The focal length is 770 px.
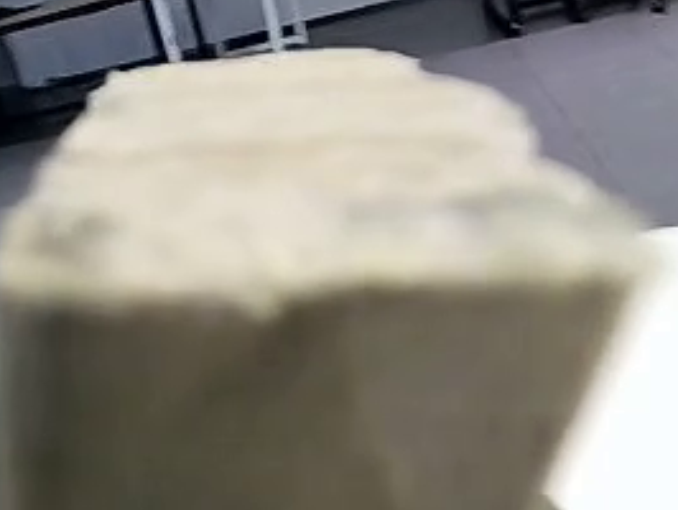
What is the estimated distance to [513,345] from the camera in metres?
0.053

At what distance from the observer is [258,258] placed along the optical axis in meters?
0.051

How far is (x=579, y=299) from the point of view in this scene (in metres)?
0.052

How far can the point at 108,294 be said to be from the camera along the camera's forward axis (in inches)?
1.90

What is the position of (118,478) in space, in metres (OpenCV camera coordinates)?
(-0.015, 0.016, 0.053)

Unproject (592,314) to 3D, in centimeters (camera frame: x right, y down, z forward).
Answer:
(1.6, 0.4, 5.3)

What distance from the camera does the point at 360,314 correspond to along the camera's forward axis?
5.1 cm

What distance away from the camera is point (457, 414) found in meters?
0.054

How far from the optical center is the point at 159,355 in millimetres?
50

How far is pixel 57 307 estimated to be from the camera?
0.048 meters

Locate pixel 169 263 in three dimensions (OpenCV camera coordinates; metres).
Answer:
(-0.011, 0.001, 0.050)

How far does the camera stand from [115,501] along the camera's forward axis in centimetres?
5.4

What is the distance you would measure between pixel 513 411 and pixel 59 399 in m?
0.031
